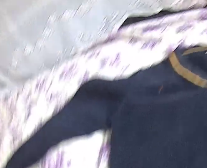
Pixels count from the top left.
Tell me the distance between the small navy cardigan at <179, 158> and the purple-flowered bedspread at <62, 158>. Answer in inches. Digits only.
6.6
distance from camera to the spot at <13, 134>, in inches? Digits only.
17.9
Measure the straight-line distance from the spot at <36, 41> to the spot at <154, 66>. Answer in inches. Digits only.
21.5
